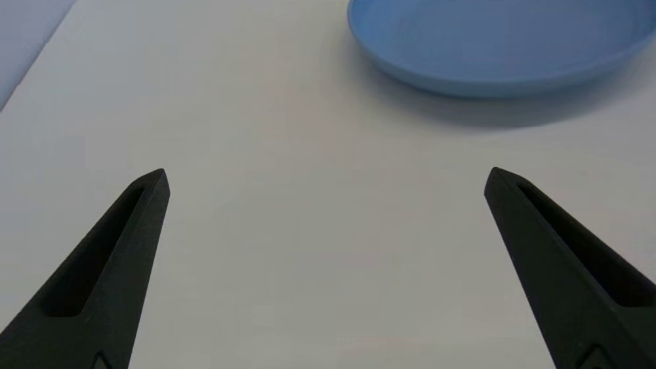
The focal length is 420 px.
Taking depth into account, pixel (x=204, y=153) and pixel (x=599, y=71) are 24.2 centimeters apart.
From the lens, pixel (x=599, y=71) is about 24.3 centimeters away.
Pixel (x=321, y=164) has a depth from the camera of 26.2 centimeters.
The distance separating pixel (x=321, y=164) and pixel (x=73, y=132) is roughly 22.2 centimeters.
